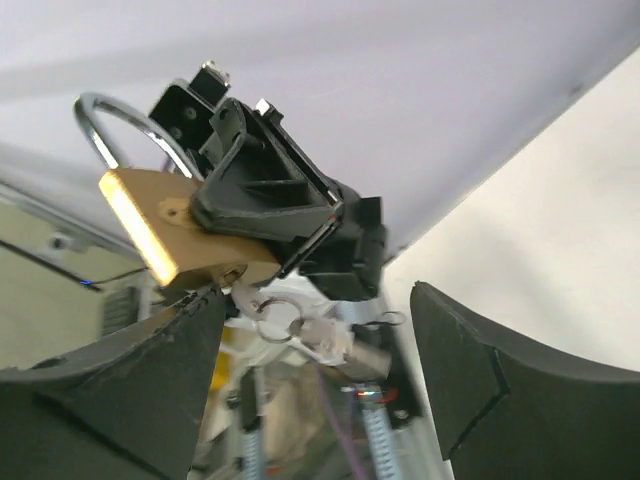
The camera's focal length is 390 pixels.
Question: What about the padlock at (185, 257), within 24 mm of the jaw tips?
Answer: No.

